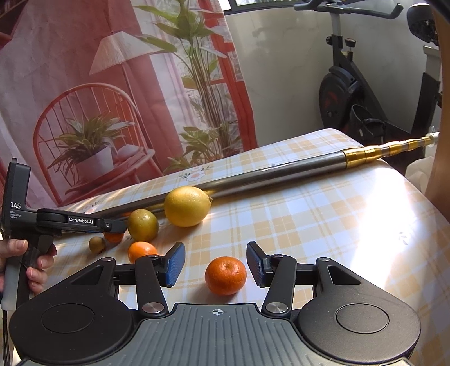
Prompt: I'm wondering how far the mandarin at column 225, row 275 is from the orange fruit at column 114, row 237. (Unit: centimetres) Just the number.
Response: 20.4

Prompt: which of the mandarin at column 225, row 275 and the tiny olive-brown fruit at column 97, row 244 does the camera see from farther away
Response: tiny olive-brown fruit

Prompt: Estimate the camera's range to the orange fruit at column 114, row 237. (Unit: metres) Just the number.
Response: 0.296

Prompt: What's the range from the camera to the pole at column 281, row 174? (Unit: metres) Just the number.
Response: 0.293

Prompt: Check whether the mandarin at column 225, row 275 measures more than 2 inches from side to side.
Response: no

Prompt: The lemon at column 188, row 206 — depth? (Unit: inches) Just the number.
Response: 10.4

